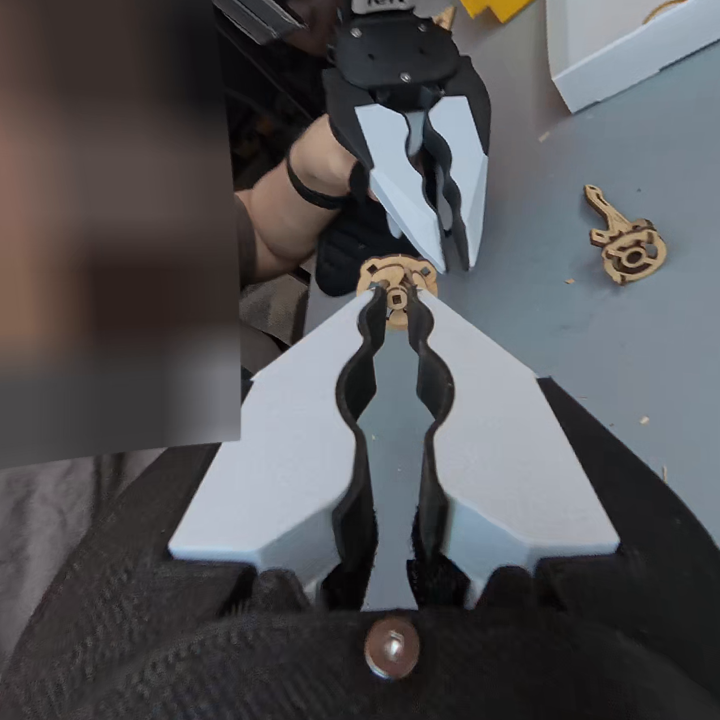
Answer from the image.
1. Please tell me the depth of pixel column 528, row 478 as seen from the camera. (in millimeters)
73 millimeters.
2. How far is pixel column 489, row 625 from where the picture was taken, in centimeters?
5.3 centimeters or so.
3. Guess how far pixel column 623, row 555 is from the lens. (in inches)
Close to 2.4 inches.
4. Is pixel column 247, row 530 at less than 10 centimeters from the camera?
yes
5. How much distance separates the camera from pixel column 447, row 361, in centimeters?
9.9 centimeters.
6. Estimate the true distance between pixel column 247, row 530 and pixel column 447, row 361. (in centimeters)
Best guess: 5.2 centimeters.
